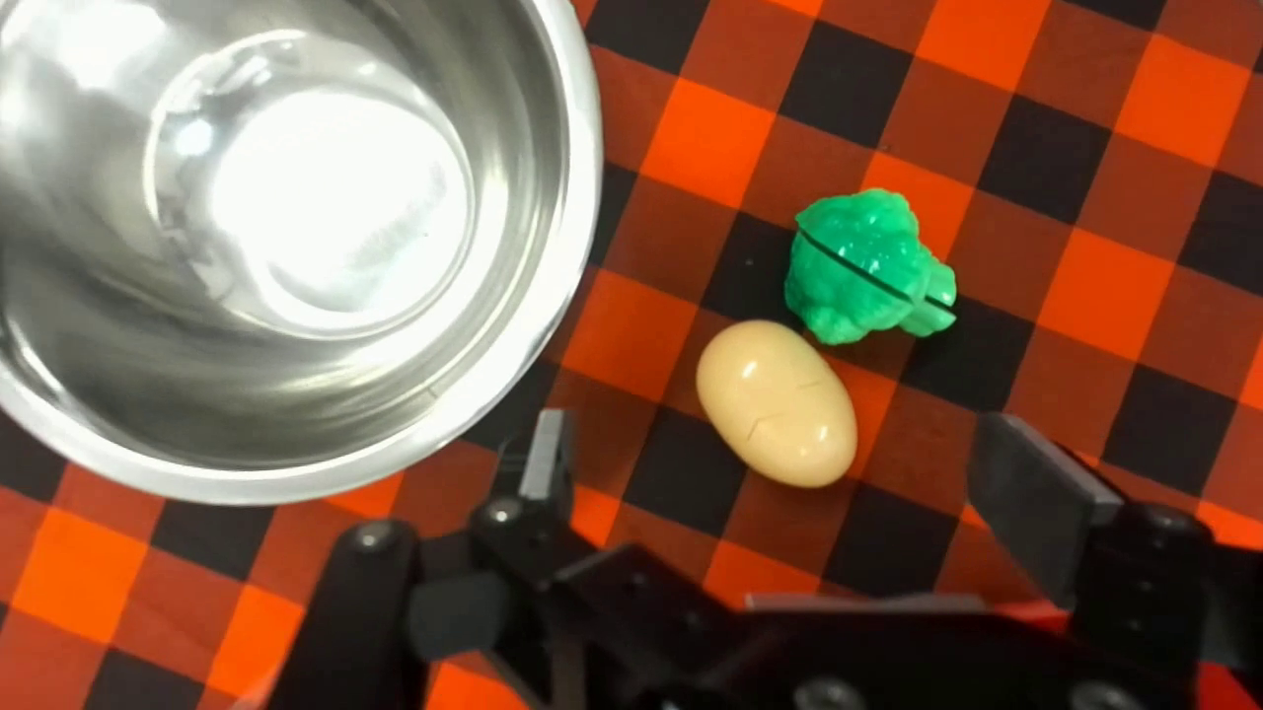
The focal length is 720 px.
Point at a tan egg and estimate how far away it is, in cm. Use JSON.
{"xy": [774, 395], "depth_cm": 24.2}
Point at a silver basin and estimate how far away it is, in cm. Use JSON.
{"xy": [300, 169], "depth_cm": 27.9}
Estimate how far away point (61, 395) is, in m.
0.210
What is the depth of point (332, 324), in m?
0.278
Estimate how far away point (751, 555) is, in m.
0.278
